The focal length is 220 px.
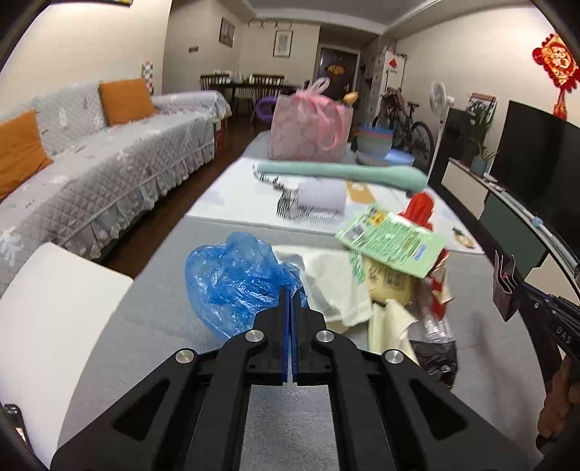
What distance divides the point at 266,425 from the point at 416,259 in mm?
224

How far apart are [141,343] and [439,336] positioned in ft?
1.05

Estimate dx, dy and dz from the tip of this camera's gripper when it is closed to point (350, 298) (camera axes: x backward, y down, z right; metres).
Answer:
(-0.068, 0.024, 0.057)

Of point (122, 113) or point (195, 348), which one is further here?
point (122, 113)

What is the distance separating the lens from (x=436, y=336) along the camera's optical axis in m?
0.20

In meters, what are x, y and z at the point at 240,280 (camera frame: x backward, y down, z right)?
(-0.138, 0.028, -0.032)

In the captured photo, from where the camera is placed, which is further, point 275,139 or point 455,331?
point 275,139

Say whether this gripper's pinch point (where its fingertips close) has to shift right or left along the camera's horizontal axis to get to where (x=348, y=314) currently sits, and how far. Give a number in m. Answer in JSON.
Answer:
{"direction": "right", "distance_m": 0.053}

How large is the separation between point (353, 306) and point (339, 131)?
18.51 inches

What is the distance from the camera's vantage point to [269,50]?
3502 mm

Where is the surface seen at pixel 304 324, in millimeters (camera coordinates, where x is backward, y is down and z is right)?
(-90, 37, 6)

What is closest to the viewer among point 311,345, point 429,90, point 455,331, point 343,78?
point 311,345

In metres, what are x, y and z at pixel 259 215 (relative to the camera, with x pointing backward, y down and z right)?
(-0.365, -0.035, -0.051)

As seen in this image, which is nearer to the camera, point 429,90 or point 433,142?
point 433,142

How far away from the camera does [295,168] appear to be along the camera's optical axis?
1.684ft

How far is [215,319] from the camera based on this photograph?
0.414ft

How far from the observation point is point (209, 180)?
1390 mm

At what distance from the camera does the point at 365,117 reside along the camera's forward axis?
3.98m

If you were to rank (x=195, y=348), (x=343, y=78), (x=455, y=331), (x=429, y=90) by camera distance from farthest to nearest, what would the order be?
(x=343, y=78)
(x=429, y=90)
(x=455, y=331)
(x=195, y=348)

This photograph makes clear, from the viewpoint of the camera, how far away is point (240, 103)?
381.3 centimetres

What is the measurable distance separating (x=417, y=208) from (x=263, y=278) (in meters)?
0.26

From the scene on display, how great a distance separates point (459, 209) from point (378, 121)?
2306mm

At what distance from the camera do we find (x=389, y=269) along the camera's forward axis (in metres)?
0.23

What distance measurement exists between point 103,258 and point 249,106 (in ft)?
13.46

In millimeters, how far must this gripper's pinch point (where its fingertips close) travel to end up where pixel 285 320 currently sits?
39

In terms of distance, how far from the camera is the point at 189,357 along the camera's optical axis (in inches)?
2.41

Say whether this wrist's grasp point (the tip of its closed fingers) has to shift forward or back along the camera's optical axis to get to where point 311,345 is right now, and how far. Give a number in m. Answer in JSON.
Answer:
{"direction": "back", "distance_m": 0.054}
